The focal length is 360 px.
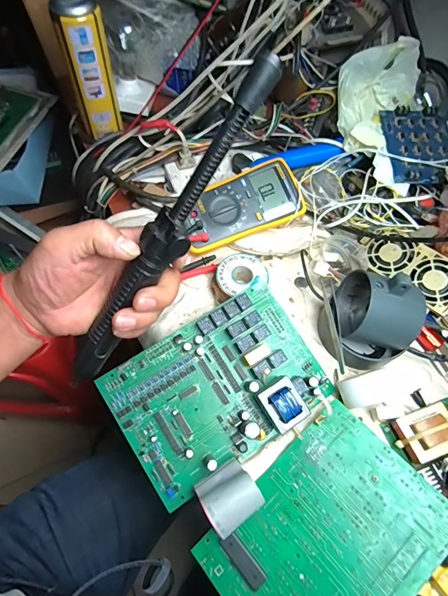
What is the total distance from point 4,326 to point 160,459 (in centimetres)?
20.8

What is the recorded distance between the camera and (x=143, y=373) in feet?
1.329

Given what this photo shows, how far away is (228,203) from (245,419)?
282 mm

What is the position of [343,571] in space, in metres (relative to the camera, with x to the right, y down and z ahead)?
(0.111, 0.254, 0.337)

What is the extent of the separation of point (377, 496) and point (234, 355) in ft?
0.661

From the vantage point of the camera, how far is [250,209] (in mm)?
502

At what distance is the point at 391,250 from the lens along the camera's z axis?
487mm

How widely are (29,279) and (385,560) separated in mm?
395

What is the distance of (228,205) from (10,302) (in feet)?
0.993

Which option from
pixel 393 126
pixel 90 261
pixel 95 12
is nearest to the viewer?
pixel 90 261

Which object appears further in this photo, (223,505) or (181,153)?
(181,153)

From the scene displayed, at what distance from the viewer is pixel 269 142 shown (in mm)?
581

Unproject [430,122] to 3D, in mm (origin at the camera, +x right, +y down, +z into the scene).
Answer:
(308, -263, 542)

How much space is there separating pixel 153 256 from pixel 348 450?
287 mm

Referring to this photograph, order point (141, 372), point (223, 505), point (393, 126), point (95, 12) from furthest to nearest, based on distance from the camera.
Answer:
point (393, 126) > point (95, 12) > point (141, 372) > point (223, 505)

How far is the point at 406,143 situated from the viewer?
528 millimetres

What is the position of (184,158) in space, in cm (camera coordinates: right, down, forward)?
(-6.1, -21.8, 56.6)

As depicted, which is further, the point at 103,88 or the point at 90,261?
the point at 103,88

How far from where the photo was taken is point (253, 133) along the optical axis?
0.596m

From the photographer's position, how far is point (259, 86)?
0.228 m

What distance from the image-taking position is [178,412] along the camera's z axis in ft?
1.301

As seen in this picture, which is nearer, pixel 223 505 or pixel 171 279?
pixel 171 279

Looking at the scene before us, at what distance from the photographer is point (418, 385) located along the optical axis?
44.5 cm
